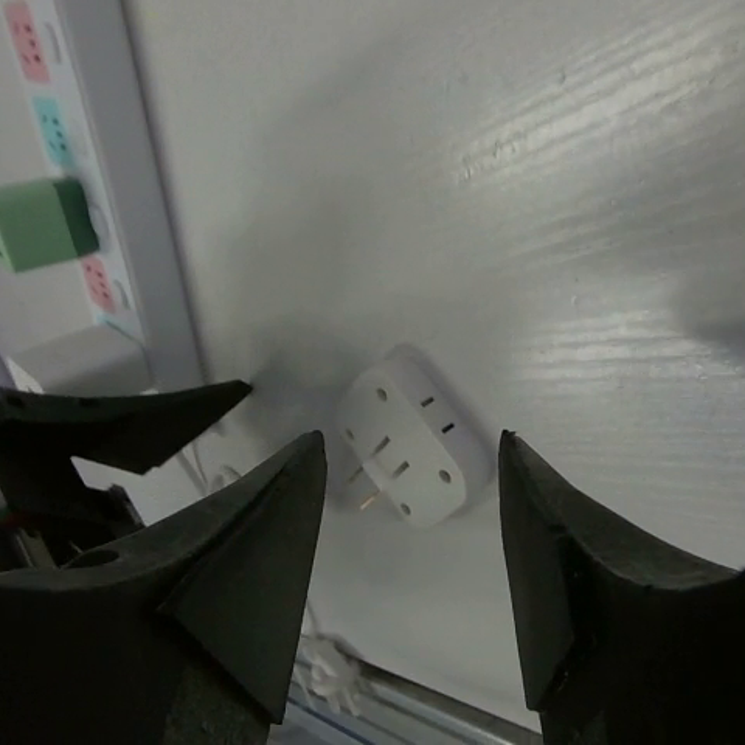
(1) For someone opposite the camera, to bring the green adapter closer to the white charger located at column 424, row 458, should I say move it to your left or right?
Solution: Left
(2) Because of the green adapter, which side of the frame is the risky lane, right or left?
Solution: Left
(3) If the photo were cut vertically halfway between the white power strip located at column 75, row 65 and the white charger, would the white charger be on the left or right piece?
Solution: Right
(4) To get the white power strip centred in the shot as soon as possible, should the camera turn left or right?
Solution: Left
